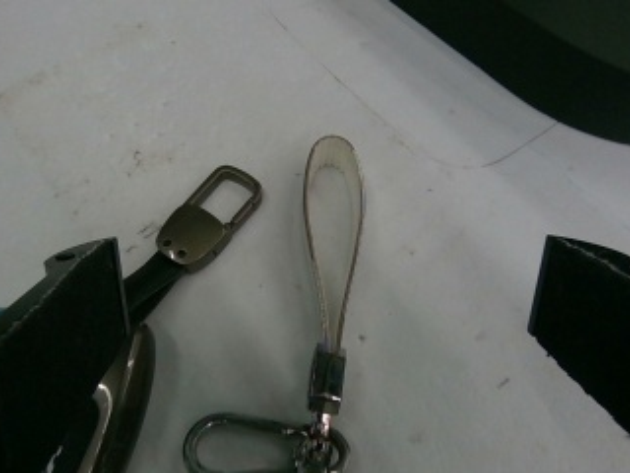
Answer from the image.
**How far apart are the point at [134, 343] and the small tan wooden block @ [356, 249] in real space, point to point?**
I can't find the small tan wooden block in this picture.

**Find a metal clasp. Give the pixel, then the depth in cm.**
[203, 227], 14.4 cm

